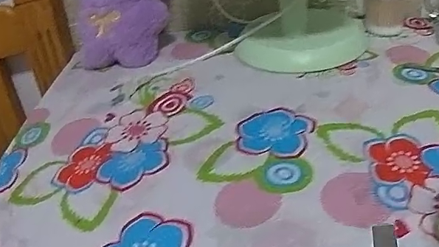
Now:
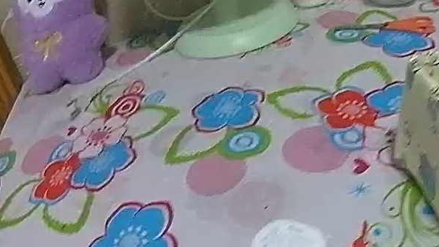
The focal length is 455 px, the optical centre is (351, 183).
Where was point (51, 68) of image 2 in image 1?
[103, 46]
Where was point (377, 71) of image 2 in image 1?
[438, 123]
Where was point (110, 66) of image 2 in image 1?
[164, 56]
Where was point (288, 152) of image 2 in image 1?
[327, 197]
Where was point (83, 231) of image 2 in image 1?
[97, 231]
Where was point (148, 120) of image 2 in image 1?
[190, 125]
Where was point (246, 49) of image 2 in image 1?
[306, 69]
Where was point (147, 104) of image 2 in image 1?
[193, 107]
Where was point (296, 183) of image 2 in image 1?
[327, 234]
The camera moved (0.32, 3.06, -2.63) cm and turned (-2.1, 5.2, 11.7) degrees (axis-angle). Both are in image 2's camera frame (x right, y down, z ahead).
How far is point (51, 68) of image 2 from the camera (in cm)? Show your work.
Same point in image 1: (103, 46)
Lens distortion: too large to triangulate
Estimated depth ≈ 49.8 cm
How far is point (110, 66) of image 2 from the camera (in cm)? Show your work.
Same point in image 1: (164, 56)
Lens distortion: too large to triangulate
Estimated depth ≈ 55.0 cm
